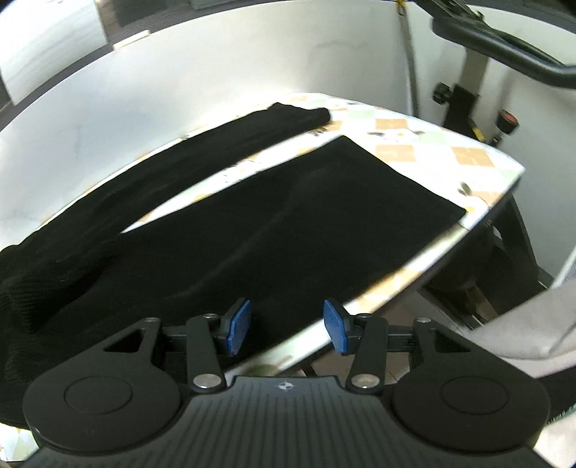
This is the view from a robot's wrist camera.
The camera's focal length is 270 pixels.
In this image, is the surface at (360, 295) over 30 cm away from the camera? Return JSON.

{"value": false}

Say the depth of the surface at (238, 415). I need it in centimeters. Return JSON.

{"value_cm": 4.6}

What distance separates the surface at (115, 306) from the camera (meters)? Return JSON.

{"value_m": 0.195}

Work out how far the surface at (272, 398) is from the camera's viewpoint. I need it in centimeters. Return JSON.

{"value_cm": 5.2}

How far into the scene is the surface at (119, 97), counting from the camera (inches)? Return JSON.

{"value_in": 16.2}

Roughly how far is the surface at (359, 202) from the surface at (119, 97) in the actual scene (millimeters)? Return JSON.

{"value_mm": 539}

